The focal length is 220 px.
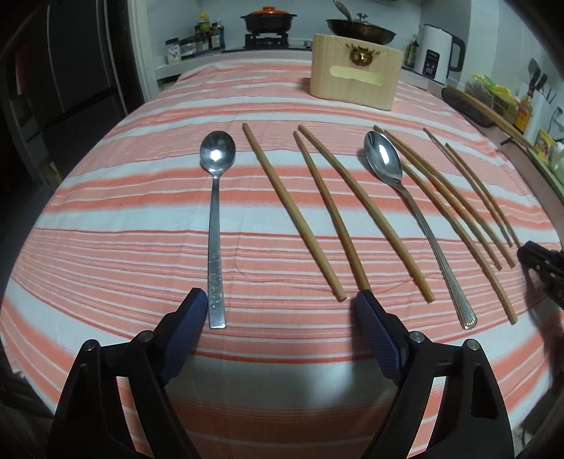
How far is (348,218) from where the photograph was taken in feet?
0.509

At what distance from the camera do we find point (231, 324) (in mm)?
109

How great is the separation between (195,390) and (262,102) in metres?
0.368

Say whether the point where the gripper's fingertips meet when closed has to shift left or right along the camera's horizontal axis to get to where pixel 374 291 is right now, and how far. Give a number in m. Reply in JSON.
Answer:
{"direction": "right", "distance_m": 0.057}

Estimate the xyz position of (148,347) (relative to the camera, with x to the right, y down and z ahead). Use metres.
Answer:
(-0.049, 0.042, 0.062)

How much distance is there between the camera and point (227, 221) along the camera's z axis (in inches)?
6.02

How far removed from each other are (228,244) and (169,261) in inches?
1.69

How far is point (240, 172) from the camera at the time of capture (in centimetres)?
18.8

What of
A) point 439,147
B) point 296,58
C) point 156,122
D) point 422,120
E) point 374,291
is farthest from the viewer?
point 296,58

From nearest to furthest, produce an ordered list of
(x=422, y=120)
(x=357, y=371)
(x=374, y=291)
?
(x=357, y=371) < (x=374, y=291) < (x=422, y=120)

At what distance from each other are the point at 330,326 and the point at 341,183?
0.396 feet

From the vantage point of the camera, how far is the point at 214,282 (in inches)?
4.84

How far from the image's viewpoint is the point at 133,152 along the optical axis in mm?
229

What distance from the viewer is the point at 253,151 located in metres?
0.210

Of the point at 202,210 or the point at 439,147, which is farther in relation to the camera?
the point at 439,147

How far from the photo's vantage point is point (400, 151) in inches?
8.70

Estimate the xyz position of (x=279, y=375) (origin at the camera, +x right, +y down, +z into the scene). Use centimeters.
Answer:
(-0.1, 7.0, 9.2)

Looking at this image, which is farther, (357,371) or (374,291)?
(374,291)

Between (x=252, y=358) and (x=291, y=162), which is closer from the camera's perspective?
(x=252, y=358)

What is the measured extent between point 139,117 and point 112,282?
1.191 feet

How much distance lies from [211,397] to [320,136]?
0.258 m

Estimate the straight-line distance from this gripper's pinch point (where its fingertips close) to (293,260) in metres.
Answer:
0.020

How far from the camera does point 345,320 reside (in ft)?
0.359

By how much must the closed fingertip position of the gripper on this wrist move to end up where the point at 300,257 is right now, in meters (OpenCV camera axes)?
(0.013, -0.020, 0.004)

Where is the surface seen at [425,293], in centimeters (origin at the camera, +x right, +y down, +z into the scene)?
(9.4, 3.9, 11.4)

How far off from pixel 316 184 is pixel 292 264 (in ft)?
0.260

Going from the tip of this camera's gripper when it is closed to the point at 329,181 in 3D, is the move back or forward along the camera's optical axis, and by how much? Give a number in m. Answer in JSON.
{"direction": "forward", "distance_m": 0.050}
